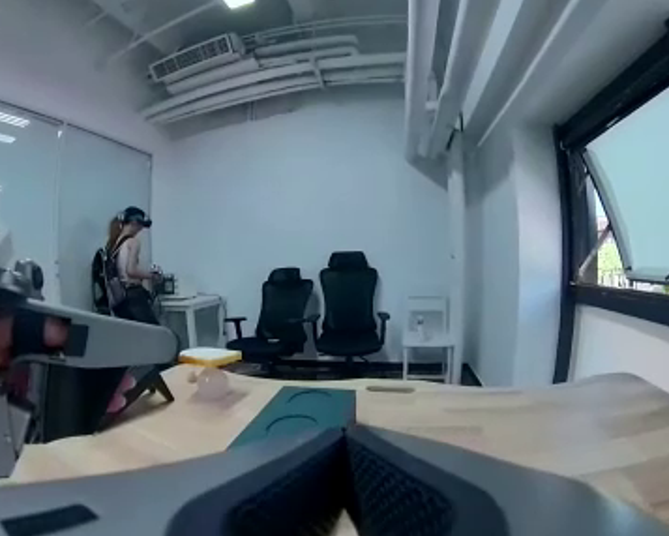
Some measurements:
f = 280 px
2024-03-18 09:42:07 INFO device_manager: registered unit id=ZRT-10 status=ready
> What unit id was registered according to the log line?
ZRT-10
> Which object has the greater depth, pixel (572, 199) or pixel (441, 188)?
Pixel (441, 188), I'd say.
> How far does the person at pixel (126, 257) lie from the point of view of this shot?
About 213 centimetres from the camera.
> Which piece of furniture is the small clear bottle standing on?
The white chair
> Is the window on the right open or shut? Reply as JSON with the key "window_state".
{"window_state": "open"}
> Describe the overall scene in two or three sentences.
A wide-angle view looks across a light wooden surface, with the gripper's grey jaws at the bottom edge, into a white-walled room with exposed pipes along the ceiling. Two black office chairs and a white chair stand near the back wall. On the left a person in a headset stands by a small white table, and on the right there is a black-framed window.
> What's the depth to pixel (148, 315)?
I'd say 226 centimetres.
